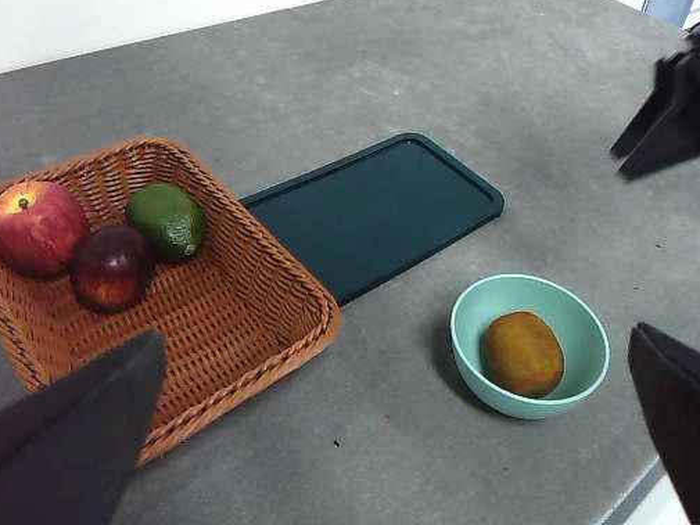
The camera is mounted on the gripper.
**After rotating the image 180 degrees, does the green fruit near (172, 223) appear to the left of the red apple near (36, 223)?**
Yes.

**If the green fruit near (172, 223) and the red apple were accidentally swapped, on which side of the green fruit near (172, 223) would the red apple then be, left or right?**
Right.

**Was the camera aimed too far left to have the dark purple fruit near (114, 265) centred?**
No.

